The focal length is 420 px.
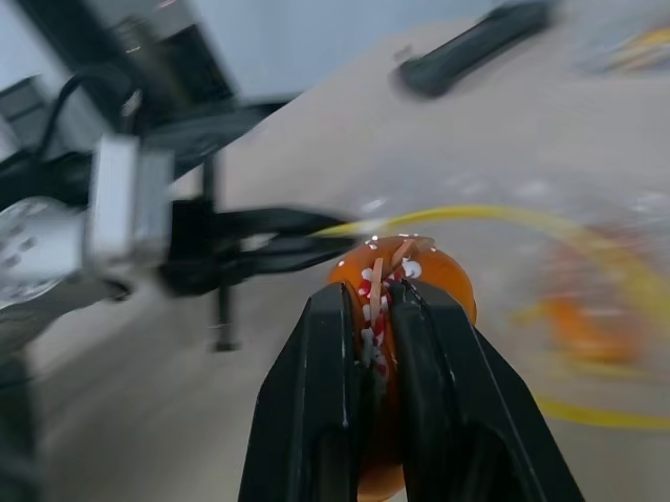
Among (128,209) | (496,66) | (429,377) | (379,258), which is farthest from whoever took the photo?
(496,66)

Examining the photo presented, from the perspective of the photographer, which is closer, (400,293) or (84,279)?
(400,293)

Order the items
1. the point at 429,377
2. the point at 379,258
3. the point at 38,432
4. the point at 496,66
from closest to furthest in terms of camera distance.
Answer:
the point at 429,377 → the point at 379,258 → the point at 38,432 → the point at 496,66

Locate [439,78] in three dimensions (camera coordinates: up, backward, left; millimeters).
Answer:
(197, -468, -119)

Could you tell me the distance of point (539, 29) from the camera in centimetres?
50.0

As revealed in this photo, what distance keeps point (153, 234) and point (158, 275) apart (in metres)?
0.036

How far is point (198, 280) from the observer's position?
0.752ft

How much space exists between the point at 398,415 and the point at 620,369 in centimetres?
16.7

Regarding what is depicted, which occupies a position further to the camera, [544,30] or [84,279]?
[544,30]

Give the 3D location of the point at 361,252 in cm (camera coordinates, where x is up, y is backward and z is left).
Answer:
(0.0, -10.0, -0.6)

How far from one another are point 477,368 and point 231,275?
0.186m

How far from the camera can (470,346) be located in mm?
65

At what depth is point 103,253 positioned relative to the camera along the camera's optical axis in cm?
19.7

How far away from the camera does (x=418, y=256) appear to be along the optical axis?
0.328ft

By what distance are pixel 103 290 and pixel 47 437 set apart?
0.159 m

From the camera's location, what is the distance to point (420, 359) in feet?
0.211

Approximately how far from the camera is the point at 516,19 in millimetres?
483

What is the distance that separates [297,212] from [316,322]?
6.50 inches

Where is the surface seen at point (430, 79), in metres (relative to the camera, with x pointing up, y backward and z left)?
(0.196, -0.468, -0.109)

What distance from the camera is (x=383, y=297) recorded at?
8.4 centimetres

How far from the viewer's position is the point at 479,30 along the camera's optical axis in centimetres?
47.8

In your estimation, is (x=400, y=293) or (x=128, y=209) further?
(x=128, y=209)

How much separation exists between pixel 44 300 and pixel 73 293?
14 mm
